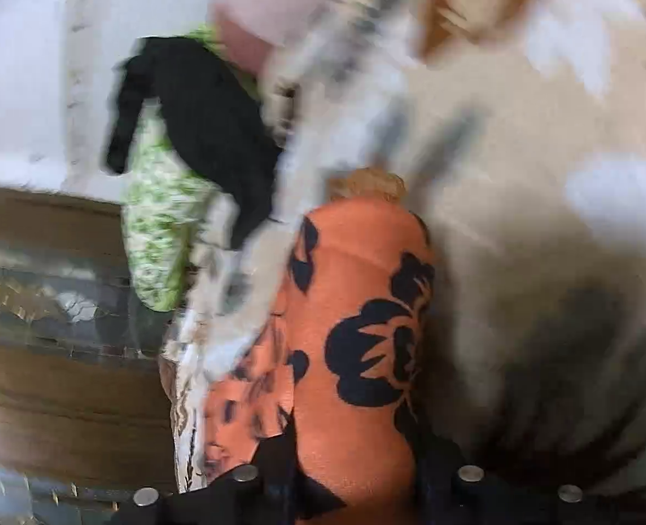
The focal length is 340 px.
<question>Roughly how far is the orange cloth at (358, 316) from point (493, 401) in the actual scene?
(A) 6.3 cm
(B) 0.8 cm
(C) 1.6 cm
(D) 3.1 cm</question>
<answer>A</answer>
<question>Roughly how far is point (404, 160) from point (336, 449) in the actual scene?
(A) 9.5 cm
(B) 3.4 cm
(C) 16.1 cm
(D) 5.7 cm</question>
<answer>C</answer>
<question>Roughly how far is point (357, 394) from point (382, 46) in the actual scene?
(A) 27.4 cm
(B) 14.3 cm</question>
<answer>A</answer>
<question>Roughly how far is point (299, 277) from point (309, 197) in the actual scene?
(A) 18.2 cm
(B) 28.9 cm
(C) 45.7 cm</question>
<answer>A</answer>
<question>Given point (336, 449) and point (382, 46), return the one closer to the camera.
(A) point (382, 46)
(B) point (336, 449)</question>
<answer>B</answer>
